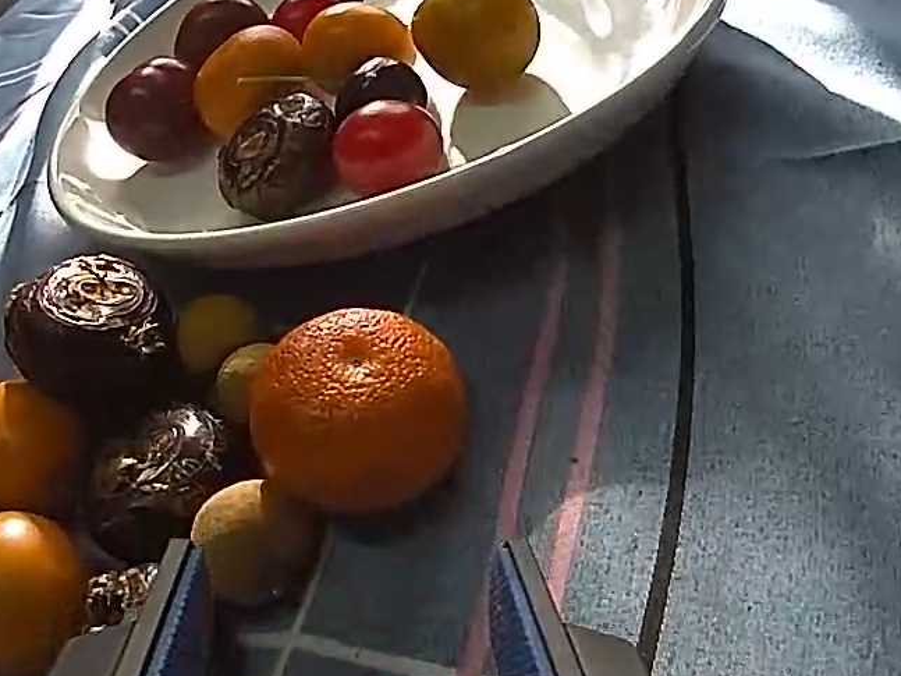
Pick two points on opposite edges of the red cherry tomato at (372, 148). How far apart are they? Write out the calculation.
Real size ≈ 3.0 cm
Endpoints: (335, 161), (438, 127)
Size in the image = sqrt((438 - 335)^2 + (161 - 127)^2) = 108 px
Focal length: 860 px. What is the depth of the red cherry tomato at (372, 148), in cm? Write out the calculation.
Distance from the camera = focal length * real size / size in the image = 860 * 3.0 / 108 = 23.9 cm
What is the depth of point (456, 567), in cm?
16.5
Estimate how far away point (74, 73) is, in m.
0.41
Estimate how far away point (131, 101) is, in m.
0.30
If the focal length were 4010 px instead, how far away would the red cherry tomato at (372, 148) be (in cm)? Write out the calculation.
Distance from the camera = focal length * real size / size in the image = 4010 * 3.0 / 108 = 111.4 cm
